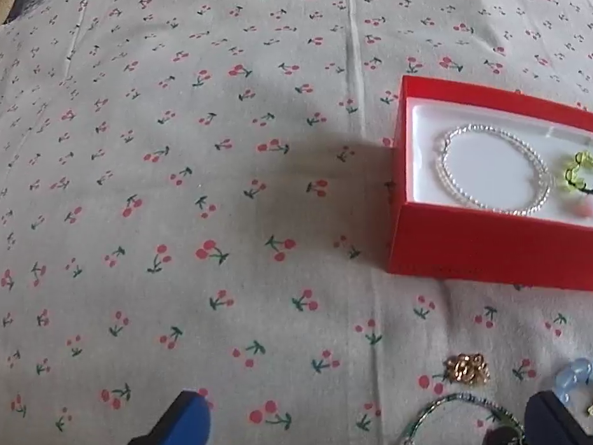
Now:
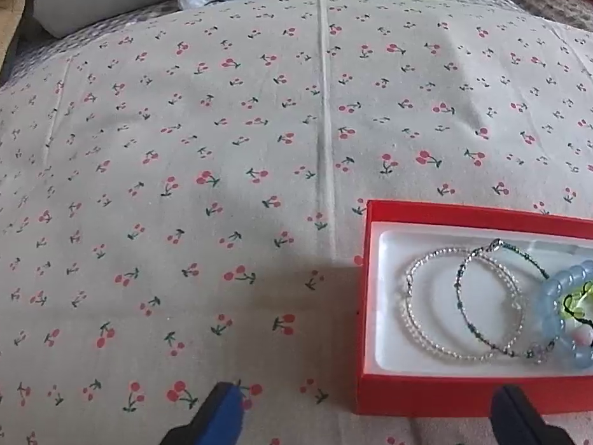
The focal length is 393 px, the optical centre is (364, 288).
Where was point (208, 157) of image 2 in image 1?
[239, 54]
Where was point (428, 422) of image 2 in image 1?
[457, 284]
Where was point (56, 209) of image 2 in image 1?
[81, 107]
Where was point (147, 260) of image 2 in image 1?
[178, 139]
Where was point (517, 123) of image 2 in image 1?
[531, 47]
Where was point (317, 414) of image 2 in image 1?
[350, 268]
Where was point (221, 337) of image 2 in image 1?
[254, 199]
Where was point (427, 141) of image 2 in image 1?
[449, 50]
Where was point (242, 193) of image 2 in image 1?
[275, 82]
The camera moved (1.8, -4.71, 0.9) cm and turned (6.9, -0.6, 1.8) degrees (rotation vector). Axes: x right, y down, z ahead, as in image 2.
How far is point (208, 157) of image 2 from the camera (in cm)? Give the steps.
In image 1: (239, 54)
Lens distortion: too large to triangulate
Depth by eye ≈ 26.2 cm
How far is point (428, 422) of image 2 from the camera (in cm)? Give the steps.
In image 1: (457, 284)
Lens distortion: too large to triangulate
Depth by eye ≈ 18.7 cm
